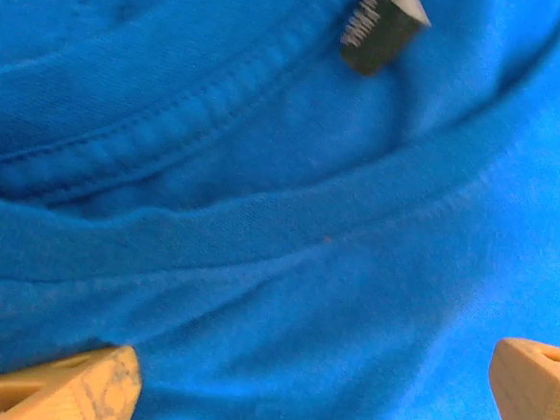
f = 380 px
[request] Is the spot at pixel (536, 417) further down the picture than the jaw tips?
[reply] yes
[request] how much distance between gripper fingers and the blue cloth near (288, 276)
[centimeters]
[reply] 2.2 centimeters
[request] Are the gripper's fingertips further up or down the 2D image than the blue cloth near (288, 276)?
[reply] down
